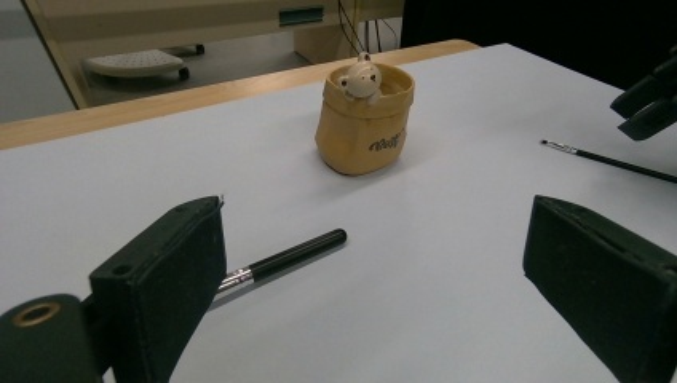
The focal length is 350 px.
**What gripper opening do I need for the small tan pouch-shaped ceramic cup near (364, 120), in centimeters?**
8 centimeters

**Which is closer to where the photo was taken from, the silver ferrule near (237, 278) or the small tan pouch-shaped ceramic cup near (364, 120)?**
the silver ferrule

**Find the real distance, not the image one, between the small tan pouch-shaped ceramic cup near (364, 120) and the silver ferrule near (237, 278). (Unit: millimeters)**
154 millimeters

